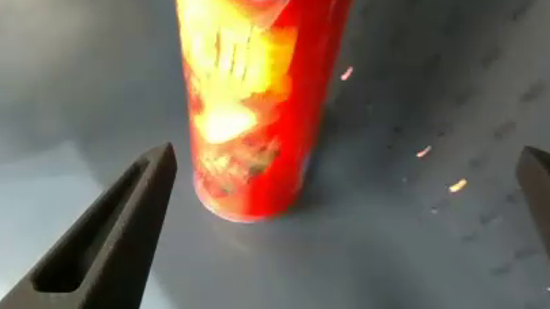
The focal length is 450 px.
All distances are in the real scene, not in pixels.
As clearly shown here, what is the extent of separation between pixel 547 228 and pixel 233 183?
0.547 feet

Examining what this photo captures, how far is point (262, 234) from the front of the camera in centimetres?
27.6

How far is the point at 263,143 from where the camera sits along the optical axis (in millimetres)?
213

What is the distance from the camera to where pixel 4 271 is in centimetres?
24.9

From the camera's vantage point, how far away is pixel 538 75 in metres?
0.180

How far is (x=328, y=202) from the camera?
0.294 m

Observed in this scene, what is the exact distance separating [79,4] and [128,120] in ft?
0.420

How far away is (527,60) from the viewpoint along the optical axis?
181 mm

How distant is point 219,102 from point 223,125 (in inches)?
0.56

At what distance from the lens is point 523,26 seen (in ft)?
0.583

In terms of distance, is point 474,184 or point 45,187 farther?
point 45,187

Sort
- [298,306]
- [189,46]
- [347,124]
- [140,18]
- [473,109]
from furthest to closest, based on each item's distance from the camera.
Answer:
[140,18] → [347,124] → [298,306] → [473,109] → [189,46]

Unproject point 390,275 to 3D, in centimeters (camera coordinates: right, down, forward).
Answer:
(7.1, 7.5, 26.7)

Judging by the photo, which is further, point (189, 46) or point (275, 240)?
point (275, 240)

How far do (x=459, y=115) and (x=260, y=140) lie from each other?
0.337 feet

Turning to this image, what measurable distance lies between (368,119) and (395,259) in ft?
0.300

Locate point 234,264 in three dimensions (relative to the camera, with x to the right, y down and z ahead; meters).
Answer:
(-0.023, 0.065, 0.263)

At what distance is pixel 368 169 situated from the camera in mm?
300

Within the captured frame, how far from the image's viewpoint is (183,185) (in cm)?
29.1

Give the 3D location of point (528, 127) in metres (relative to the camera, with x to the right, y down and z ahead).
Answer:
(0.115, -0.012, 0.191)

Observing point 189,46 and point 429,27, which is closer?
point 189,46

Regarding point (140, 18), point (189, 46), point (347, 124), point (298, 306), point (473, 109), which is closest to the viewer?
point (189, 46)

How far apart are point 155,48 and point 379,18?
0.619 ft
